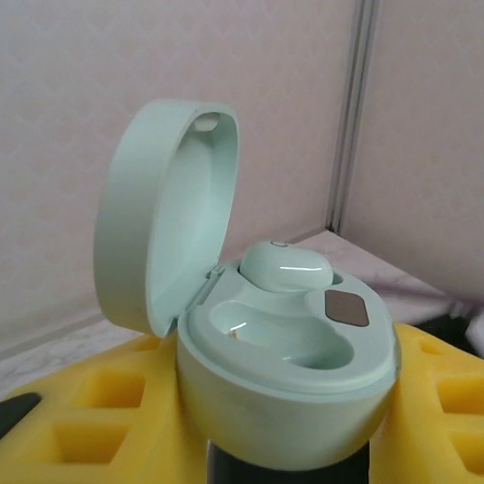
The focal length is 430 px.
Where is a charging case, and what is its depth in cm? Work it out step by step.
Location: (288, 372)
Edges: (118, 148), (356, 449)
Span in pixels = sqrt((356 - 118)^2 + (449 - 148)^2) = 384 px
True span ≈ 5.8 cm
Depth = focal length * true span / span in pixels = 430 * 5.8 / 384 = 6.5 cm
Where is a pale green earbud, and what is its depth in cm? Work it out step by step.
Location: (278, 266)
Edges: (240, 267), (331, 267)
Span in pixels = 331 - 240 = 91 px
True span ≈ 2.1 cm
Depth = focal length * true span / span in pixels = 430 * 2.1 / 91 = 9.9 cm
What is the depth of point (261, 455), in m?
0.063
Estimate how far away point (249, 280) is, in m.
0.091
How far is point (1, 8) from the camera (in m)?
0.461
